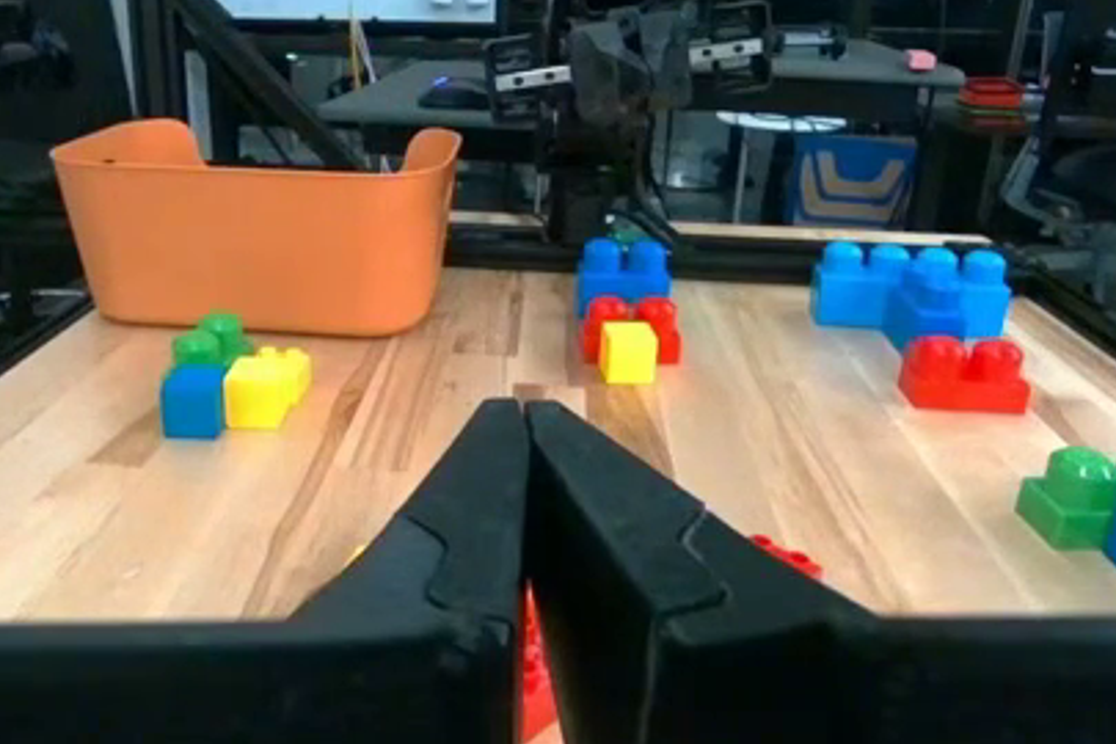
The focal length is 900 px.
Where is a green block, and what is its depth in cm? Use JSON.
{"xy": [1070, 497], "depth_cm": 40.2}
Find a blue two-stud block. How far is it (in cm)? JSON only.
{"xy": [850, 282], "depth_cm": 65.1}
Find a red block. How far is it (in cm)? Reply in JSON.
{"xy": [954, 378], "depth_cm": 52.7}
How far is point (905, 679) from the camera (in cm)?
3.5
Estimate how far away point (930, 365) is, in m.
0.537
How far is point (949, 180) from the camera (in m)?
2.596
